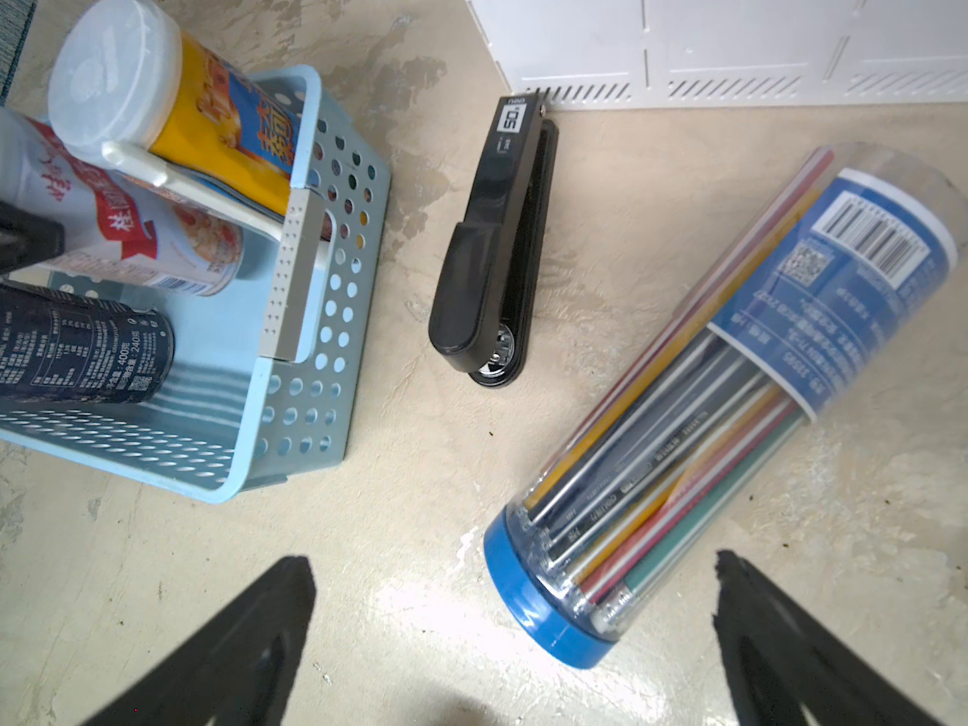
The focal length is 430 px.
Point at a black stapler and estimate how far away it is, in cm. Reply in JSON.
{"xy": [482, 308], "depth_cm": 19.6}
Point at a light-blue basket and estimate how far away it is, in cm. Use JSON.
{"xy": [246, 419], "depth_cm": 19.9}
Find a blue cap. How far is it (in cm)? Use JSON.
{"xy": [575, 648], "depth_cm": 15.8}
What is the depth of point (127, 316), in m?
0.324
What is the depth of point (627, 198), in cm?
24.2
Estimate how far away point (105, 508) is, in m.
0.347
